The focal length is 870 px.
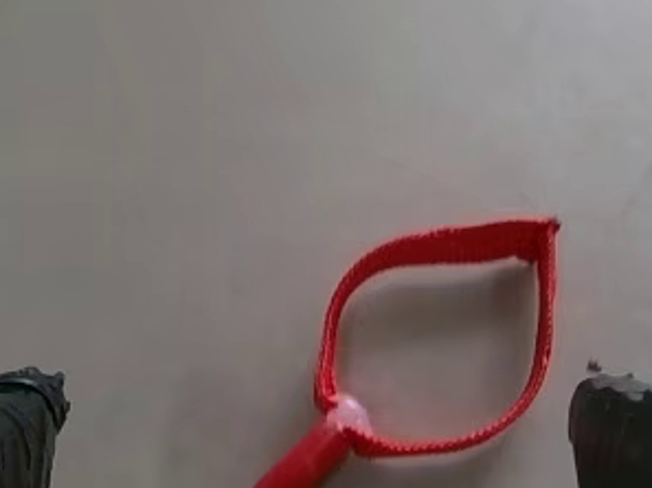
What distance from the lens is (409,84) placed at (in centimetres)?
17.1

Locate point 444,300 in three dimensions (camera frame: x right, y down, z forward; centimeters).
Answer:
(2.0, 1.0, 14.8)

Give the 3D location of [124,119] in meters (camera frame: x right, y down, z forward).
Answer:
(-0.039, -0.024, 0.168)

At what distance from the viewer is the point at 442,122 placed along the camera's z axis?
16.7cm

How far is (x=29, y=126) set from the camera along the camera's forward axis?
6.60 inches

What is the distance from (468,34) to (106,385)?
0.097 meters

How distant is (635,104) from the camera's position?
16.9 cm

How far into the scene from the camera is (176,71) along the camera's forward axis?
173mm

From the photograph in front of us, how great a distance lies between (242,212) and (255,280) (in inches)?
0.56

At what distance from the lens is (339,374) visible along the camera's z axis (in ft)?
0.465

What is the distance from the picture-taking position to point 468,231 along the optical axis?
0.148 metres

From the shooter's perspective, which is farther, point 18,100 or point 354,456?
point 18,100

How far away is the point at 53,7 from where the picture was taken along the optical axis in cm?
18.1

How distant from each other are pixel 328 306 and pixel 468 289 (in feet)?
0.079

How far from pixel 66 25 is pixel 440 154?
0.081 metres

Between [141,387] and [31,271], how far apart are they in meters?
0.032

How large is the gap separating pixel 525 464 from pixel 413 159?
0.058m

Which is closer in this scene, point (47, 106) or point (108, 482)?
point (108, 482)

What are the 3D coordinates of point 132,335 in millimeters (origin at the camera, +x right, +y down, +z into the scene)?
(-33, 16, 145)

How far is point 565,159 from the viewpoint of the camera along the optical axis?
0.163 m

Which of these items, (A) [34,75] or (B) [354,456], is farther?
(A) [34,75]
